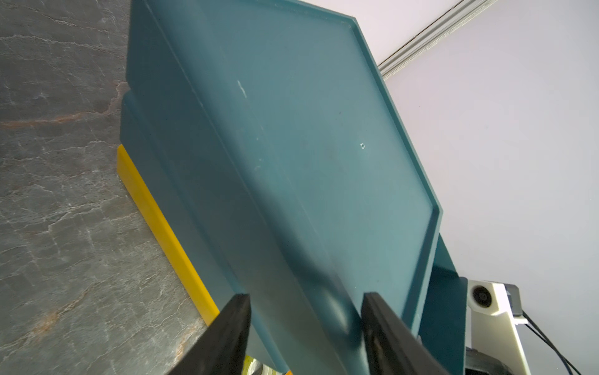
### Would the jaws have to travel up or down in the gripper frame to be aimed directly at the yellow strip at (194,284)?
The gripper should go down.

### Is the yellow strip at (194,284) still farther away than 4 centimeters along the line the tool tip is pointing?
Yes

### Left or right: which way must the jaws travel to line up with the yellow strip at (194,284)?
That's left.

